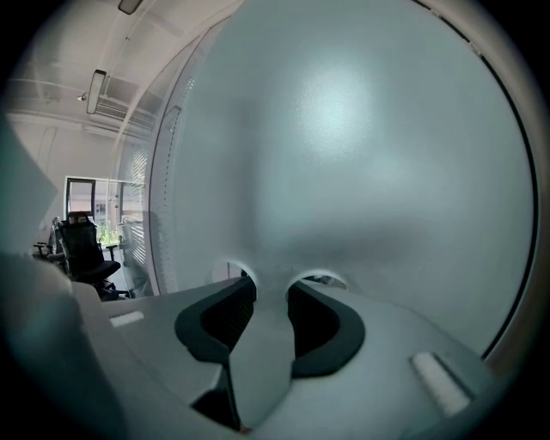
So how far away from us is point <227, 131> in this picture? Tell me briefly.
It's roughly 0.213 metres from the lens.

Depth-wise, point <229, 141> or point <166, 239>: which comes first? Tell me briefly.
Point <229, 141> is in front.

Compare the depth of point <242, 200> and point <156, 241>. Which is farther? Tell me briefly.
Point <156, 241> is the more distant one.

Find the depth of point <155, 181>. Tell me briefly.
Roughly 0.336 metres.

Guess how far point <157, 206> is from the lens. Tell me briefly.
0.340 metres or so.

